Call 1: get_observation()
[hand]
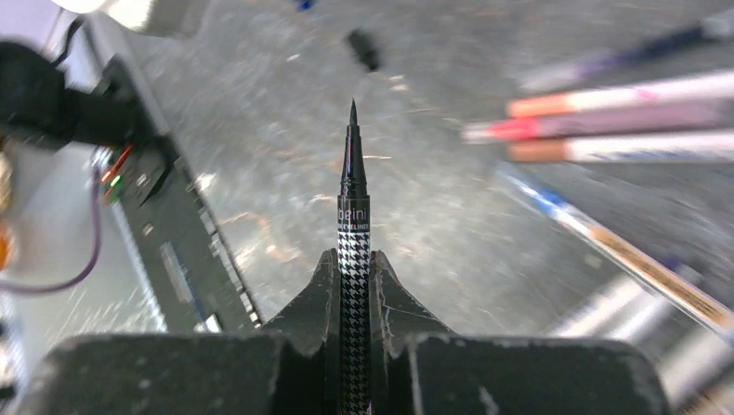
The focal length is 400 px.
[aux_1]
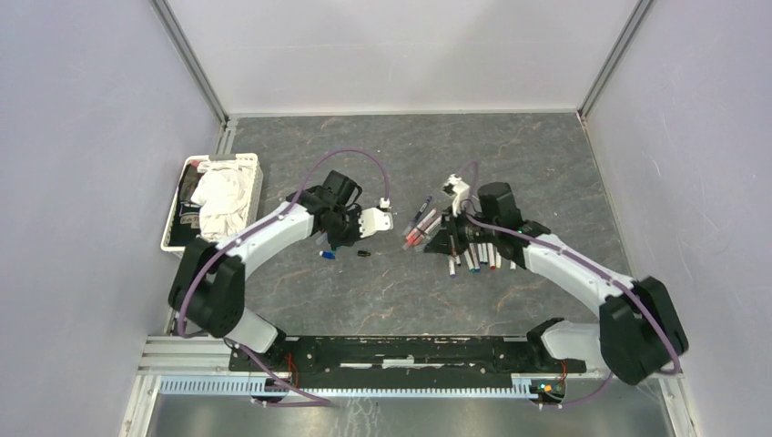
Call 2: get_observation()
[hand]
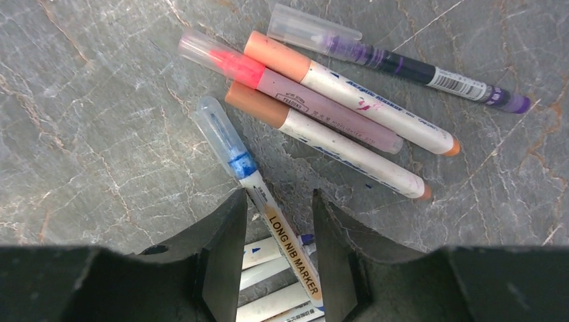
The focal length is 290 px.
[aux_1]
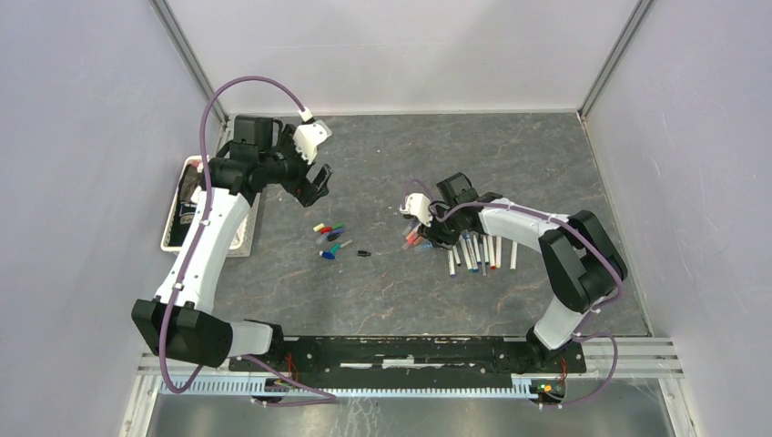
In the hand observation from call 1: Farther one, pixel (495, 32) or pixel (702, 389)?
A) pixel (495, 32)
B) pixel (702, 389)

A

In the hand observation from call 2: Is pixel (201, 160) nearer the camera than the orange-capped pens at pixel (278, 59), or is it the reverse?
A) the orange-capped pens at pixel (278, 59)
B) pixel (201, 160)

A

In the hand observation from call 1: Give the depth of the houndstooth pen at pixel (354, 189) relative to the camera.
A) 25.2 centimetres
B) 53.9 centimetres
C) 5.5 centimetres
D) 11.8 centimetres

D

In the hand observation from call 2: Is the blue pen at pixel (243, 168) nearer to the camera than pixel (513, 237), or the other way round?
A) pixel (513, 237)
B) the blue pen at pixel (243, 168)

B

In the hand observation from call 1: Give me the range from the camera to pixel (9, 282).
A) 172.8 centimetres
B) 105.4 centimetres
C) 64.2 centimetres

C

